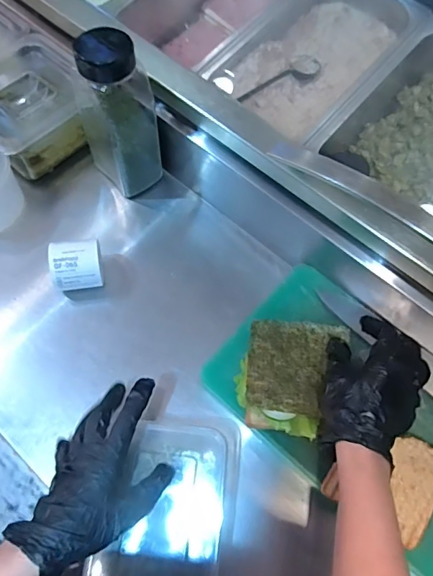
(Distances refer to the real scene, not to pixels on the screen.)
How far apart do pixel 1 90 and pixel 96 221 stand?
0.663 ft

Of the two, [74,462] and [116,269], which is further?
[116,269]

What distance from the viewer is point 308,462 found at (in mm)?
471

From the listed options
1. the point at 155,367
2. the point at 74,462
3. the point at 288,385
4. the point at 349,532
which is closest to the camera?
the point at 349,532

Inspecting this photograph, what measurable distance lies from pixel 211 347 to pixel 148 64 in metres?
0.330

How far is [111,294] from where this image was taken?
0.578m

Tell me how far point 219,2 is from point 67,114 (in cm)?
35.0

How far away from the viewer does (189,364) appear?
54.6cm

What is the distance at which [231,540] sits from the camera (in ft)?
1.507

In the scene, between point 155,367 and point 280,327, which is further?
point 155,367

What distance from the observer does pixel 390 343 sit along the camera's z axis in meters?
0.414

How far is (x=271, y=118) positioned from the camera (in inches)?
23.59

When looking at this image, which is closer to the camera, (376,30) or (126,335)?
(126,335)

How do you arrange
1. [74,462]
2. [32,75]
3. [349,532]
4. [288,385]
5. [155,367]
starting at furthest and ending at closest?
[32,75] → [155,367] → [288,385] → [74,462] → [349,532]

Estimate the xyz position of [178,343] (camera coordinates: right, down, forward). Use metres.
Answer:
(-0.046, 0.068, 0.556)

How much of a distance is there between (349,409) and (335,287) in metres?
0.203

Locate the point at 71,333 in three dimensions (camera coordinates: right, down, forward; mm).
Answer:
(-175, 55, 554)

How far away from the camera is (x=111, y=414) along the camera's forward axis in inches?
17.44

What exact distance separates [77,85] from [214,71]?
17.8 centimetres

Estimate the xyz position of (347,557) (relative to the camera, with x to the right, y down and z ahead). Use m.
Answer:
(0.098, 0.202, 0.342)

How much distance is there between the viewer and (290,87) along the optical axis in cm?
63.1

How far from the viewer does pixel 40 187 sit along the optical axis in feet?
2.160

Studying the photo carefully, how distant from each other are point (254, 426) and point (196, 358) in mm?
116
